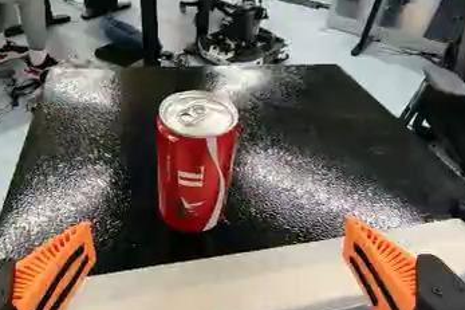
Length of the red can, in inches? 4.3 inches
I'm curious how wide the red can is. Answer in inches. 2.1 inches
How much distance separates the camera from the red can, in inches? 8.4 inches
